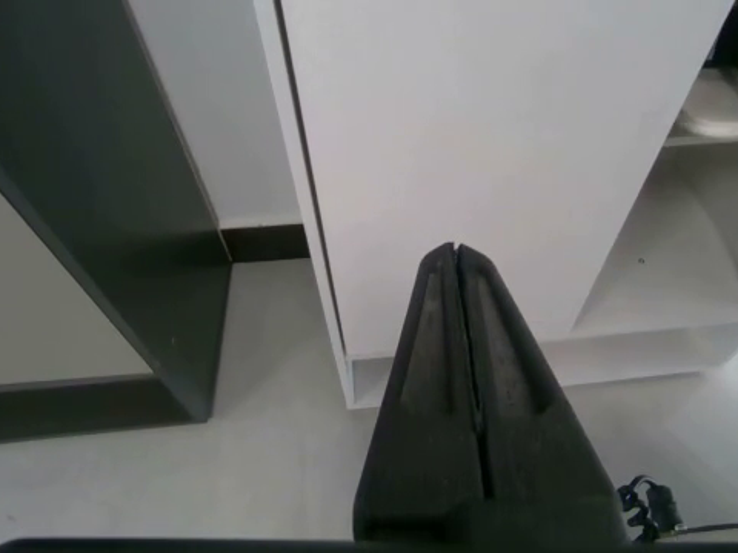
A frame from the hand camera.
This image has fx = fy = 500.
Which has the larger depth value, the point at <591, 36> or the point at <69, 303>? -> point at <69, 303>
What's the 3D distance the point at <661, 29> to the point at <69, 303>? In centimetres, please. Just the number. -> 45.7
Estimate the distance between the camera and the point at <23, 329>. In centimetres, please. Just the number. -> 44.4
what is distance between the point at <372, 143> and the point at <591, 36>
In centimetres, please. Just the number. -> 13.7
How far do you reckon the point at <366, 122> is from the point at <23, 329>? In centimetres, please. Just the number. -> 34.7
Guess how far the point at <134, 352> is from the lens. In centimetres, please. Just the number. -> 49.0
